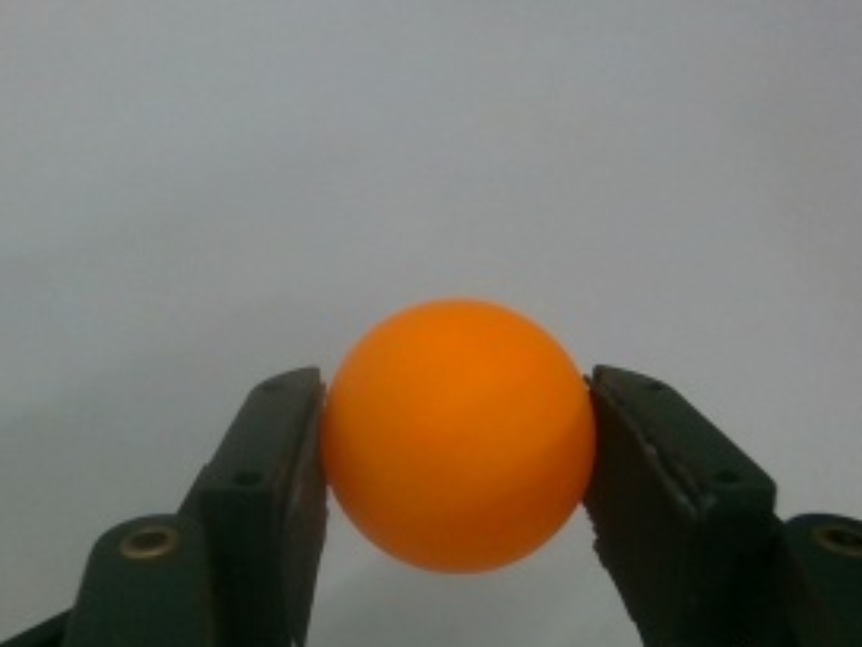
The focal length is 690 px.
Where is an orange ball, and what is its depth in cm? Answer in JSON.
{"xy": [457, 426], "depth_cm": 8.2}
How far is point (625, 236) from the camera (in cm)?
25.8
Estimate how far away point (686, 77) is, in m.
0.32
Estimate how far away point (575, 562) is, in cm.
18.9
